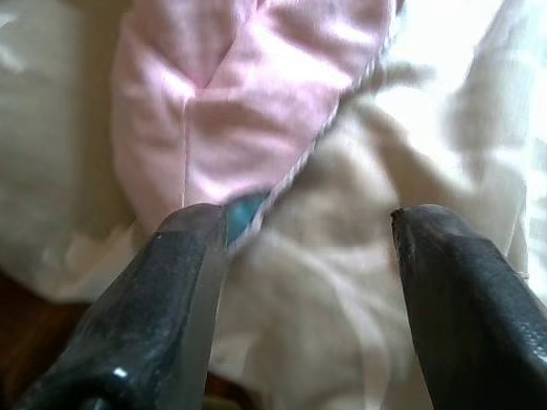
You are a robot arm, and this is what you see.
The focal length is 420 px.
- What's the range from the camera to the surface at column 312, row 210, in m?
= 0.178
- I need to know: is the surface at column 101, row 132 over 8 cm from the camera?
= yep
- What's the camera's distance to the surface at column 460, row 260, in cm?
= 6.7
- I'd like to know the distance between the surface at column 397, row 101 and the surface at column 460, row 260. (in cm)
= 12.9
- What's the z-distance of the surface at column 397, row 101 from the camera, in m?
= 0.181
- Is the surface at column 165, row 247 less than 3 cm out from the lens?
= nope
